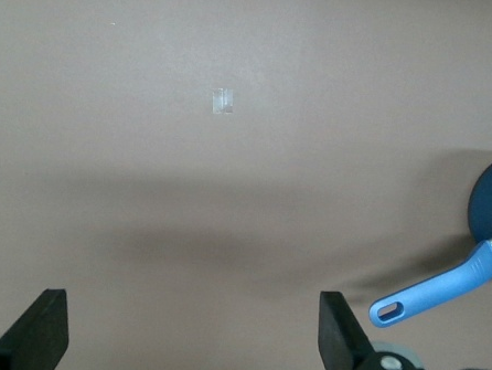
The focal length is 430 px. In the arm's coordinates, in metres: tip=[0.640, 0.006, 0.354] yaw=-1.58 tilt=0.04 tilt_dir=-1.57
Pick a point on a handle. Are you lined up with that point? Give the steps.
Handle: pixel (481, 265)
Going straight down, the gripper lands at: (202, 162)
Gap right in the image ≈ 0.300 m
Gap up in the image ≈ -0.106 m
Image right, in the arm's axes = (cos(yaw), sin(yaw)) = (cos(-1.58), sin(-1.58)) = (-0.009, -1.000)
Image up, in the arm's axes = (-sin(yaw), cos(yaw)) = (1.000, -0.009)
Move = gap right · image right + gap up · image up = 0.300 · (-0.009, -1.000) + (-0.106) · (1.000, -0.009) = (-0.109, -0.299) m
New position = tip + move = (0.640, 0.006) + (-0.109, -0.299) = (0.531, -0.293) m
Distance to move = √((-0.109)² + (-0.299)²) = 0.318 m
Lined up (within 0.02 m)? 0.318 ≥ 0.02, so no
